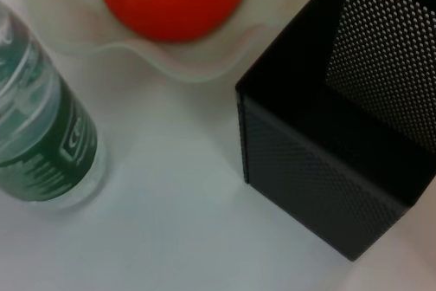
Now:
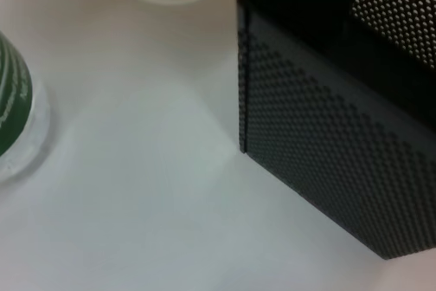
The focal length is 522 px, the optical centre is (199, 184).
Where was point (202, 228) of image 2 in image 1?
[217, 239]
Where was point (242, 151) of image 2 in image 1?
[246, 182]
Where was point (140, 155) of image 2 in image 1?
[171, 186]
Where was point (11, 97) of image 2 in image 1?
[86, 145]
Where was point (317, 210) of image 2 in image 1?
[301, 226]
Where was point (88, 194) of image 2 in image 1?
[133, 215]
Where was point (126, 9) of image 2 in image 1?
[160, 81]
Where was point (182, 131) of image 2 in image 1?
[202, 168]
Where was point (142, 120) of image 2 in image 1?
[172, 161]
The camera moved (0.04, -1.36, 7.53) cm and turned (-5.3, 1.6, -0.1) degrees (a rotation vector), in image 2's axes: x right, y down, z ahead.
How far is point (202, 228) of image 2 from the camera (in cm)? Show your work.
Same point in image 1: (217, 239)
Lens distortion: small
Without the rotation = (217, 239) rotated by (5.3, -1.6, 0.1) degrees = (202, 191)
Shift in y = 191 - 228 = -37 px
Pixels from centre = 191 - 184 = 7 px
Depth = (focal length × move down - pixels from centre × move ahead) / shift = (522 × (-1.36) - 7 × 7.53) / (-37) = (-709.92 - 52.71) / (-37) = -762.63 / (-37) = 20.6 cm
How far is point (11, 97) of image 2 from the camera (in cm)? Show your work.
Same point in image 1: (86, 145)
Lens distortion: small
Without the rotation = (86, 145) rotated by (5.3, -1.6, 0.1) degrees = (69, 95)
Shift in x = 69 - 11 = 58 px
Pixels from centre = 69 - 199 = -130 px
Depth = (focal length × move right - pixels from centre × move ahead) / shift = (522 × 0.04 - (-130) × 7.53) / 58 = (20.88 - (-978.9)) / 58 = 999.78 / 58 = 17.2 cm
